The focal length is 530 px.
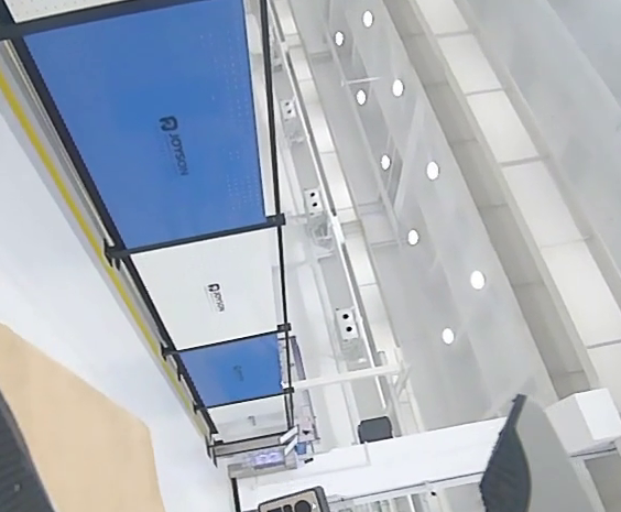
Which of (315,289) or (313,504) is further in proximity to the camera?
(315,289)

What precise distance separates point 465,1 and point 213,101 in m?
5.47

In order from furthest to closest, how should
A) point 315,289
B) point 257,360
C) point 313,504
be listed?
point 315,289 > point 257,360 > point 313,504

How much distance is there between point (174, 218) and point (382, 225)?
4.93 m

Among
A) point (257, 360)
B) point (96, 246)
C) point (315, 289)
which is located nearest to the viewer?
point (96, 246)

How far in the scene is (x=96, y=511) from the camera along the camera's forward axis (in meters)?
0.27

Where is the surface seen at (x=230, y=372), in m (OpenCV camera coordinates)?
(-0.778, 1.142, 5.107)

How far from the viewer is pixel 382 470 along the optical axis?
18.814ft

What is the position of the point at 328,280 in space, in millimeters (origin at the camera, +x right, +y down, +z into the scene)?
(253, 342, 7435)

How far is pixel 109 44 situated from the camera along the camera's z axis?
2472 millimetres

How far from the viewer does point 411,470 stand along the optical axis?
572.5 cm

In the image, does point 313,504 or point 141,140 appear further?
point 141,140

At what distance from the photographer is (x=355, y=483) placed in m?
5.67

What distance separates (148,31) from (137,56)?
0.431 ft

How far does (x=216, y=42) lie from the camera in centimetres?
256.8

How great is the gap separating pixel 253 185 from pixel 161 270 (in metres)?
1.01

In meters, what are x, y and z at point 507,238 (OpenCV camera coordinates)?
(2.148, -0.164, 6.210)

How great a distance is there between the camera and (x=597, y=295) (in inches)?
210.23

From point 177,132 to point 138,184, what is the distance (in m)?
0.43

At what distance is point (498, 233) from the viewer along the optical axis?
6.25 metres

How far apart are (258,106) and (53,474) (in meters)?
2.79

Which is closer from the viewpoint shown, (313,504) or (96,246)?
(313,504)

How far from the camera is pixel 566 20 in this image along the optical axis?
229.71 inches
